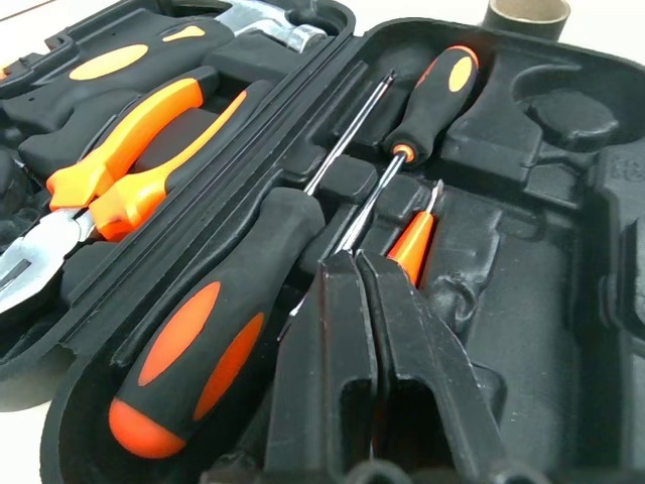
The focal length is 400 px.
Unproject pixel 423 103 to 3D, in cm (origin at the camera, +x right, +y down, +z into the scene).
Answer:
(4.3, -6.0, 16.9)

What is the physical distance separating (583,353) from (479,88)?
0.431 ft

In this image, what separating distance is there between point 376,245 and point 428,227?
19 mm

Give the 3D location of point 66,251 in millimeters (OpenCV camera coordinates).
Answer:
(-82, 2, 126)

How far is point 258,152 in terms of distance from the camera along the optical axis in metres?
0.148

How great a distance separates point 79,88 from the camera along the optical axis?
0.590 ft

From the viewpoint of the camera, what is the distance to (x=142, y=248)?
119 millimetres

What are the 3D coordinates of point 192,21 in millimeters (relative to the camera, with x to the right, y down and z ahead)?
(-73, -126, 223)

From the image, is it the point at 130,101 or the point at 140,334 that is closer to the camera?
the point at 140,334

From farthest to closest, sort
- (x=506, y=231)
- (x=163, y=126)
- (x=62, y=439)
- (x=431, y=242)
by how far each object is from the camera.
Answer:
1. (x=163, y=126)
2. (x=506, y=231)
3. (x=431, y=242)
4. (x=62, y=439)

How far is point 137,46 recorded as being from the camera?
198 millimetres

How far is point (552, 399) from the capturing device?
113 mm

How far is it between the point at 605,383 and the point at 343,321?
0.086 m

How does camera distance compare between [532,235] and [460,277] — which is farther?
[532,235]

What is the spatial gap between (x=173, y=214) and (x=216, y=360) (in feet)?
0.170

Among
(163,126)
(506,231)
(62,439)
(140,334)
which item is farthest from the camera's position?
(163,126)

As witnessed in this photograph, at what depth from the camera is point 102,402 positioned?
0.329 ft

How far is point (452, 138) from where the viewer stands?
0.160 metres

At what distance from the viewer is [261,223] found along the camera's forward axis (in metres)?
0.129

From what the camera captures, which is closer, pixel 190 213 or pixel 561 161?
pixel 190 213

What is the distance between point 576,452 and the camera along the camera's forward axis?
104 mm

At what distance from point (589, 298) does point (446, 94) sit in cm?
10.0

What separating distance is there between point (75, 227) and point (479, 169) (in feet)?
0.486
